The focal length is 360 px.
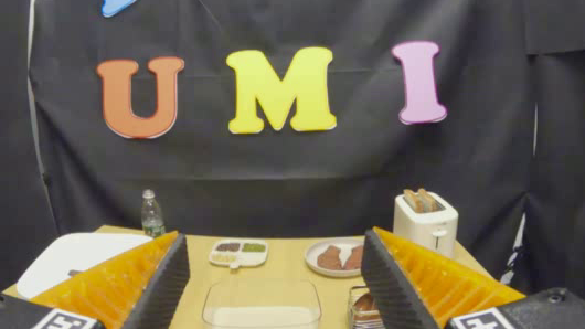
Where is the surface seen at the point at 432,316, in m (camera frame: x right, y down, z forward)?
(0.041, 0.053, 0.091)

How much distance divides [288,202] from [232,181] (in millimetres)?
209

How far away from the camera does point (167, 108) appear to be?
1158 mm

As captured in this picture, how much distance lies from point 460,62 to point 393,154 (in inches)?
17.59

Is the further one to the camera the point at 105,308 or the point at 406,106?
the point at 406,106

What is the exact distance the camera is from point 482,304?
91mm

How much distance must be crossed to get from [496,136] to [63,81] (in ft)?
5.31

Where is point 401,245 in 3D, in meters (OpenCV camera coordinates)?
(0.045, 0.040, 0.140)

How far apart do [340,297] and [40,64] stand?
1.32 meters

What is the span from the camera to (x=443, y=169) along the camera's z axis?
118.4 cm

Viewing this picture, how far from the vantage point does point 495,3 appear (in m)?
1.07

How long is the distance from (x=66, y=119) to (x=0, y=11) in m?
0.53

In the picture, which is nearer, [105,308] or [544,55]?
[105,308]

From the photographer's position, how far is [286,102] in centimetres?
117.4

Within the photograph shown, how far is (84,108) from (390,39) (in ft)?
3.75

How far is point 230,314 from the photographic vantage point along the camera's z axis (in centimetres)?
70.6

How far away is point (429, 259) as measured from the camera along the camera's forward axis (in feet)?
0.41

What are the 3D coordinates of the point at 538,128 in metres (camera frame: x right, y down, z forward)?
(0.940, -0.101, 1.112)

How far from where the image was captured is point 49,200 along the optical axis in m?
1.18

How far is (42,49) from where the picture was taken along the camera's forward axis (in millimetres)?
1023
